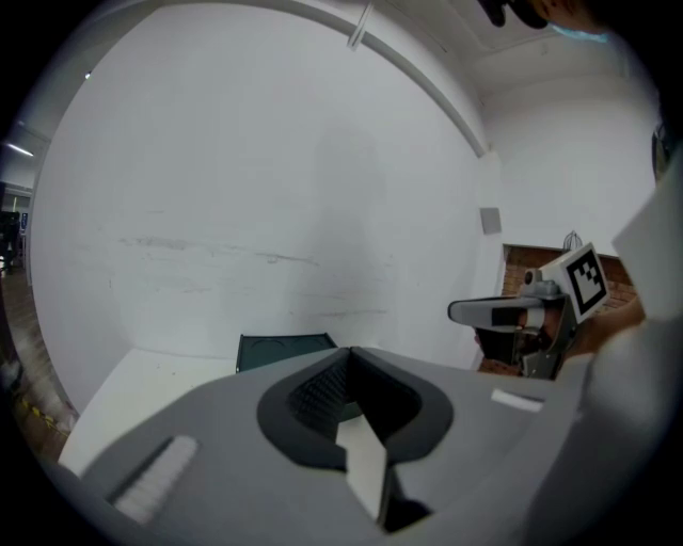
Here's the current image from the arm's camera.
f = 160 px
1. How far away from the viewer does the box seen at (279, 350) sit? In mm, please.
Somewhere near 346 mm.
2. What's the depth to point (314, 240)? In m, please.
Point (314, 240) sits about 0.405 m away.
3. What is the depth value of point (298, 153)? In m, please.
Depth: 0.344 m.
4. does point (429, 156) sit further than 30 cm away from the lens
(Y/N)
Y
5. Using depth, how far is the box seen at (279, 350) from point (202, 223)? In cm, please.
My estimate is 33.6 cm.
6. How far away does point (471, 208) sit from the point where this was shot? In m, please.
The depth is 0.841 m.
